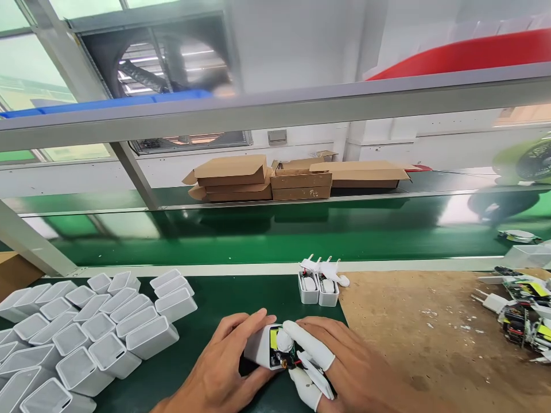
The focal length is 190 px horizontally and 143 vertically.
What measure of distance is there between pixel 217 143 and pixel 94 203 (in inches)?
61.45

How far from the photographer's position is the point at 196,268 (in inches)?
16.18

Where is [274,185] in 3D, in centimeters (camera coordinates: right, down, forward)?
(-0.4, -11.9, 81.1)

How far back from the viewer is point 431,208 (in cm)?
226.8

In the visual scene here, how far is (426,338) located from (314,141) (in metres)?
2.03

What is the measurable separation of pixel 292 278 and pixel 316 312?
90 mm

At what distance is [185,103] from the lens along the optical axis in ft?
0.88

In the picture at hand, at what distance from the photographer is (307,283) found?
366 mm

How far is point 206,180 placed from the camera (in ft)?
2.52

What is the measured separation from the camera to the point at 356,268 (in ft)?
1.48

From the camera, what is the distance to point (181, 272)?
15.66 inches

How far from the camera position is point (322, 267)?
0.37m

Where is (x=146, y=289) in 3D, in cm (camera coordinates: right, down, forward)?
(-30.4, 26.0, 43.1)

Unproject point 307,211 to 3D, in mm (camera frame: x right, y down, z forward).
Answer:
(151, 29, 934)

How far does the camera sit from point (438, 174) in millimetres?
1112
